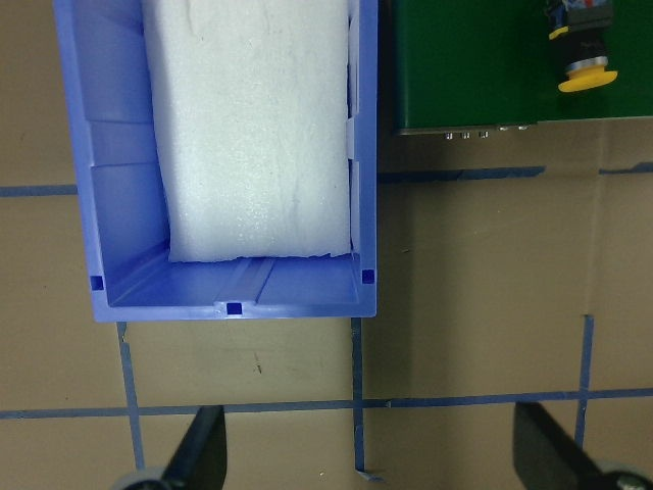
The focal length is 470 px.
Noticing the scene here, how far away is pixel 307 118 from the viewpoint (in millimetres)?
411

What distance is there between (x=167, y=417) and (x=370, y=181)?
1.185 ft

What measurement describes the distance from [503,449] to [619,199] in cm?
29.2

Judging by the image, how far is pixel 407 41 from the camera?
360mm

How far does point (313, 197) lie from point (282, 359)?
7.14 inches

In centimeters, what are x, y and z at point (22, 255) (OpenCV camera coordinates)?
(-30.5, 0.9, 47.1)

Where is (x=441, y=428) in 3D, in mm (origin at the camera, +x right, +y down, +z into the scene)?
(122, 197, 515)

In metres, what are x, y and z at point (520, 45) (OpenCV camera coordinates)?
(0.146, -0.154, 0.360)

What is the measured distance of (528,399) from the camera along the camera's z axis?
0.509 m

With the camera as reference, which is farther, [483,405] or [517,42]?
[483,405]

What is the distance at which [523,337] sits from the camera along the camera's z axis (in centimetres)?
49.3

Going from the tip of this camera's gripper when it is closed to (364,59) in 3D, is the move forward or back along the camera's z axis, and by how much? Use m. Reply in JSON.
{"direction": "forward", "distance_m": 0.140}

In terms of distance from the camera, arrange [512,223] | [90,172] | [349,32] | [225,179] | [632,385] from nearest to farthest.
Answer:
[90,172]
[349,32]
[225,179]
[512,223]
[632,385]

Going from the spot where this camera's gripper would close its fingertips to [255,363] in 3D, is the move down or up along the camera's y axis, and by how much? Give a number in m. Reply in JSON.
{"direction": "down", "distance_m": 0.066}

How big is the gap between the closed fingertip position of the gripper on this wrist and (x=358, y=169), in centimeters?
19.6

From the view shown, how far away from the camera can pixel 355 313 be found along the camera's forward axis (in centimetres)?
33.9

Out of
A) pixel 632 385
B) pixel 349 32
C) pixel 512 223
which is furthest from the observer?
pixel 632 385

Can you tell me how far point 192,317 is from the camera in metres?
0.339

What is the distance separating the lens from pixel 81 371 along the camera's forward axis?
1.635 feet

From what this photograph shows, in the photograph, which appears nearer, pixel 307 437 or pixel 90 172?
pixel 90 172

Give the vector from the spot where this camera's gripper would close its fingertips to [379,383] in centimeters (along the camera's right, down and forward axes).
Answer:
(4.0, 8.8, 34.3)

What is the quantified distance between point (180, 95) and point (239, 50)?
63mm

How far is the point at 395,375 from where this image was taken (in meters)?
0.501

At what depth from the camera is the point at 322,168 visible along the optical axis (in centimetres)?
42.0

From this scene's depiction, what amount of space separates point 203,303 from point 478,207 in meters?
0.277

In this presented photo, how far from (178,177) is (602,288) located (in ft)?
1.411

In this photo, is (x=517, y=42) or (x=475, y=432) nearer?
(x=517, y=42)
